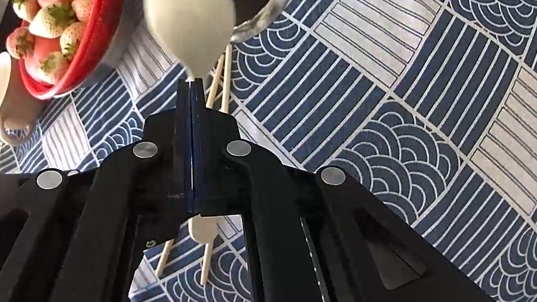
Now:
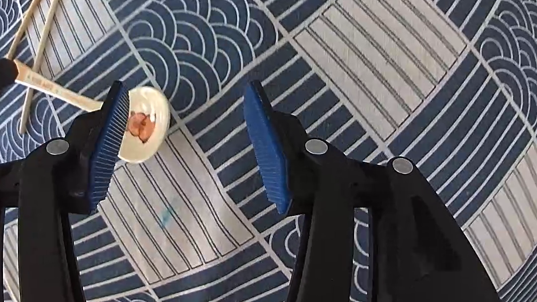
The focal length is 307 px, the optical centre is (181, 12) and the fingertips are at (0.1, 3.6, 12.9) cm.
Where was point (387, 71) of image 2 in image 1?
out of view
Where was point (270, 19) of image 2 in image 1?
[454, 149]
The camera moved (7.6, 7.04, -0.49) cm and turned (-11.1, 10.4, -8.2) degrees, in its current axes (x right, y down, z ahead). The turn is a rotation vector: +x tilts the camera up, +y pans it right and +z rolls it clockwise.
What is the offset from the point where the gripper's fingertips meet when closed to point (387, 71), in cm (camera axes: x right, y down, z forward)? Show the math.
Same point in image 1: out of view, so can't triangulate
Depth ≈ 12.3 cm
Right of the camera ≈ 10.0 cm
Down from the camera ≈ 2.9 cm
From the fingertips = (right, down, depth) − fingertips = (10.0, 2.9, 12.3) − (0.1, 3.6, 12.9) = (9.9, -0.7, -0.6) cm
If I closed now, would that point be between the fingertips? no
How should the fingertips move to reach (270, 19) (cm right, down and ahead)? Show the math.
Same point in image 1: (454, 149)
Lens distortion: too large to triangulate
Depth ≈ 15.7 cm
Right of the camera ≈ 4.7 cm
Down from the camera ≈ 0.4 cm
From the fingertips = (right, down, depth) − fingertips = (4.7, 0.4, 15.7) − (0.1, 3.6, 12.9) = (4.6, -3.2, 2.8) cm
If I closed now, would that point be between the fingertips? no
